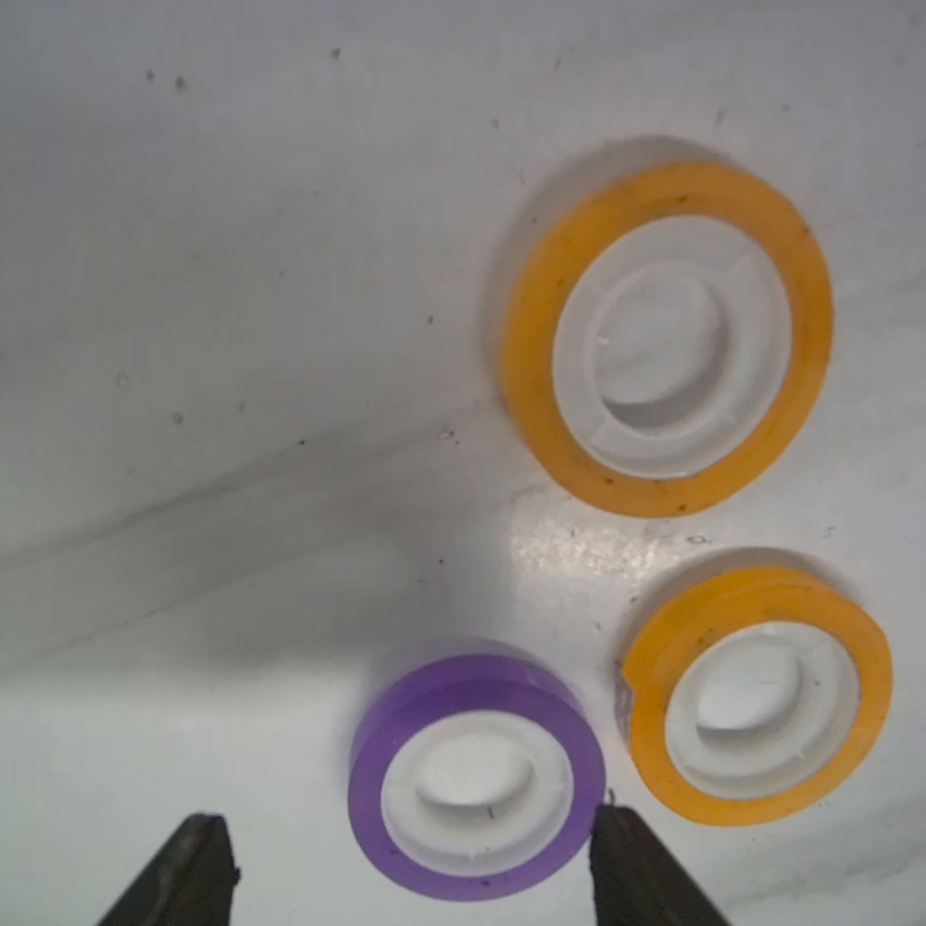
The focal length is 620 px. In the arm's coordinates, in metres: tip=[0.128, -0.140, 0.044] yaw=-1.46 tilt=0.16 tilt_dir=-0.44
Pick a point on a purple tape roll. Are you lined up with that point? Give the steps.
Purple tape roll: at (482, 689)
Spot straight below the gripper: (372, 692)
Offset right in the image ≈ 0.021 m
Offset up in the image ≈ 0.003 m
Image right, in the arm's axes = (cos(yaw), sin(yaw)) = (cos(-1.46), sin(-1.46)) = (0.111, -0.994)
Image up, in the arm's axes = (-sin(yaw), cos(yaw)) = (0.994, 0.111)
Move = offset right × image right + offset up × image up = 0.021 × (0.111, -0.994) + 0.003 × (0.994, 0.111) = (0.005, -0.021) m
Goal = tip + move = (0.128, -0.140) + (0.005, -0.021) = (0.133, -0.161) m
Length of the move = √(0.005² + (-0.021)²) = 0.022 m
Lined up (within 0.02 m)? 0.022 ≥ 0.02, so no
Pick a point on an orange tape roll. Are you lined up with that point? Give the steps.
Orange tape roll: at (729, 762)
Spot straight below the gripper: (372, 692)
Offset right in the image ≈ 0.079 m
Offset up in the image ≈ -0.022 m
Image right, in the arm's axes = (cos(yaw), sin(yaw)) = (cos(-1.46), sin(-1.46)) = (0.111, -0.994)
Image up, in the arm's axes = (-sin(yaw), cos(yaw)) = (0.994, 0.111)
Move = offset right × image right + offset up × image up = 0.079 × (0.111, -0.994) + (-0.022) × (0.994, 0.111) = (-0.013, -0.081) m
Goal = tip + move = (0.128, -0.140) + (-0.013, -0.081) = (0.115, -0.221) m
Length of the move = √((-0.013)² + (-0.081)²) = 0.082 m
Lined up (within 0.02 m)? 0.082 ≥ 0.02, so no
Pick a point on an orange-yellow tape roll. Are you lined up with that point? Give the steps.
Orange-yellow tape roll: at (754, 596)
Spot straight below the gripper: (372, 692)
Offset right in the image ≈ 0.074 m
Offset up in the image ≈ 0.020 m
Image right, in the arm's axes = (cos(yaw), sin(yaw)) = (cos(-1.46), sin(-1.46)) = (0.111, -0.994)
Image up, in the arm's axes = (-sin(yaw), cos(yaw)) = (0.994, 0.111)
Move = offset right × image right + offset up × image up = 0.074 × (0.111, -0.994) + 0.020 × (0.994, 0.111) = (0.028, -0.071) m
Goal = tip + move = (0.128, -0.140) + (0.028, -0.071) = (0.156, -0.211) m
Length of the move = √(0.028² + (-0.071)²) = 0.076 m
Lined up (within 0.02 m)? 0.076 ≥ 0.02, so no
